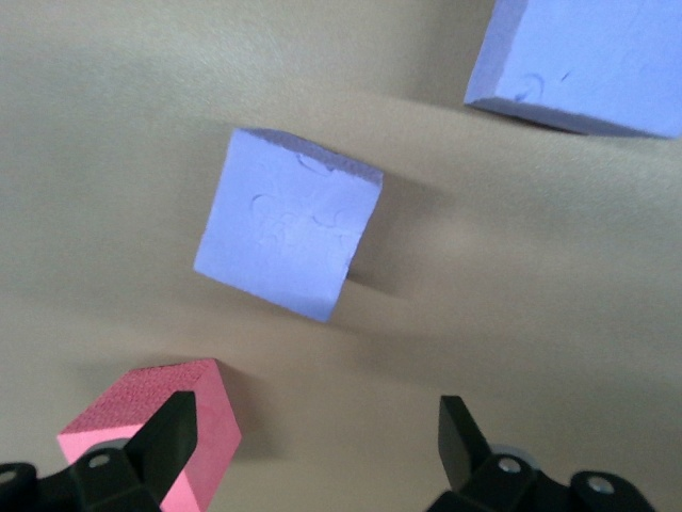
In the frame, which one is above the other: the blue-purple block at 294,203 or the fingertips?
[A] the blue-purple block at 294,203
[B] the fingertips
A
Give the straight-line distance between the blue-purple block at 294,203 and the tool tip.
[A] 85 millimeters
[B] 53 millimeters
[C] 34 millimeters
A
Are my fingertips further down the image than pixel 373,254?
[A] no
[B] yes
B
